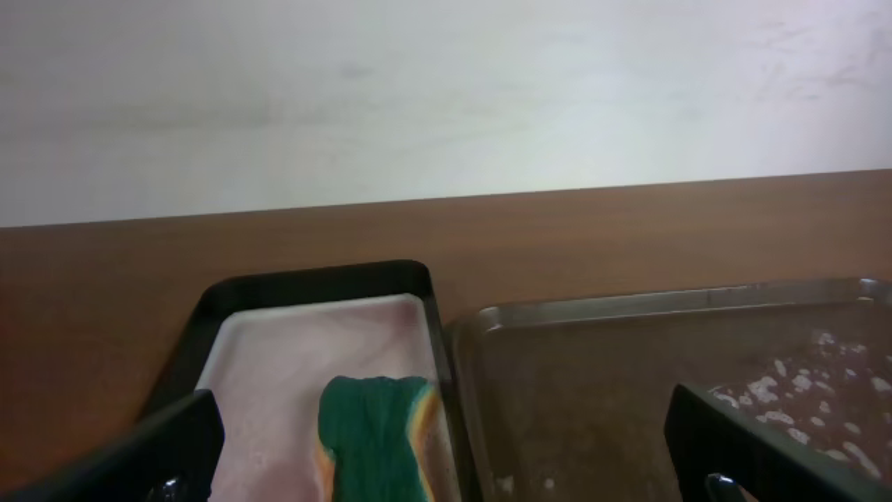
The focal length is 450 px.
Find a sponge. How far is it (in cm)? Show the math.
Pixel: (377, 410)
Opposite edges: (318, 439), (425, 439)
Apparent size = 425 - 318 = 107 px
Actual size ≈ 6.0 cm
Depth = focal length · actual size / apparent size = 450 · 6.0 / 107 = 25.2 cm
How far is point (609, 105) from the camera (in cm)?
60.2
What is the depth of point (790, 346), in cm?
34.8
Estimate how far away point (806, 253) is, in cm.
47.9
